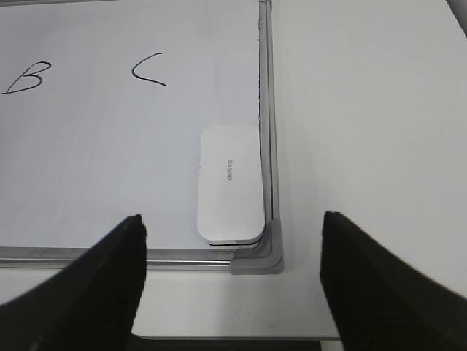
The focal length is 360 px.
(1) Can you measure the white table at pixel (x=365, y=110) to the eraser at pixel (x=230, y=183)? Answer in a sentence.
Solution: A string stretched from the white table to the eraser would measure 19.6 cm.
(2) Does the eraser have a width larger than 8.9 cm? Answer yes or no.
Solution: No.
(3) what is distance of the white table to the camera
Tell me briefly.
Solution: The white table sits 42.9 cm from the camera.
